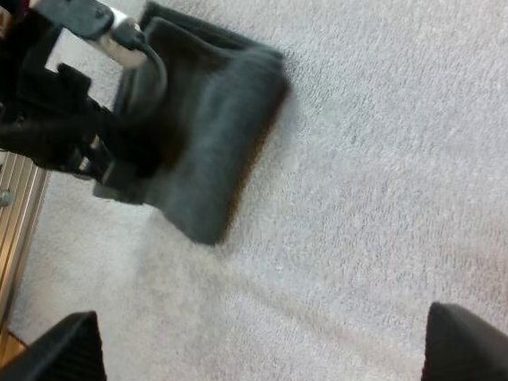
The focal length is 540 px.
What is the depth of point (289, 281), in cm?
37.7
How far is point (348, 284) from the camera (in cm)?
34.9
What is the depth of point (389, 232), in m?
0.34
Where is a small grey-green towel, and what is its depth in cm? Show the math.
Pixel: (226, 78)
Edge pixels: (153, 205), (223, 29)
Size in the image = √((223 - 153)² + (205 - 29)²) = 189 px
True size ≈ 15.8 cm
Distance = focal length · true size / size in the image = 540 · 15.8 / 189 = 45.1 cm
